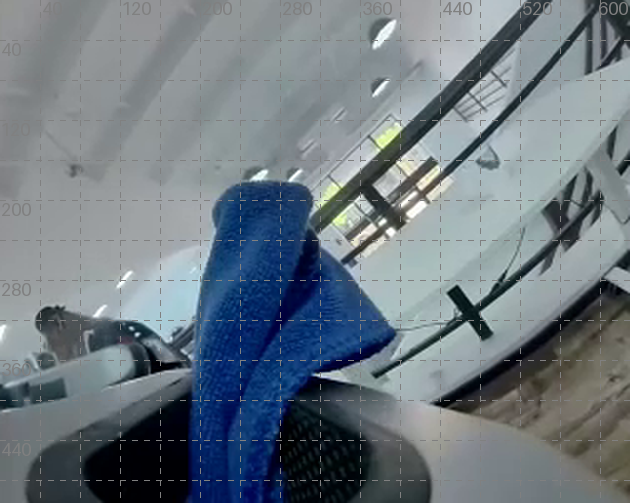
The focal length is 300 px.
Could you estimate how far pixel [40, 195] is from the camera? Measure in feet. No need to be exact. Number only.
8
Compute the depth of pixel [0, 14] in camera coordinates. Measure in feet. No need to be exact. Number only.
4
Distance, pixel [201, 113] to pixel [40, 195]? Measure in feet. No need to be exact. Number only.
8
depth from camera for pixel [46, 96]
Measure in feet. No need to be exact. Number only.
6
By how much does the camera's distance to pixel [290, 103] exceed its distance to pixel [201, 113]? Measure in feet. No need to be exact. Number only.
4
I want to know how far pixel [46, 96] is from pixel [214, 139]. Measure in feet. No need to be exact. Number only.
9
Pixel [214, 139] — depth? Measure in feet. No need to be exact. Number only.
15
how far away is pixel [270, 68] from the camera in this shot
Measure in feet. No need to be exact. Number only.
14
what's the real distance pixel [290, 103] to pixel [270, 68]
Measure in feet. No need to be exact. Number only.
3
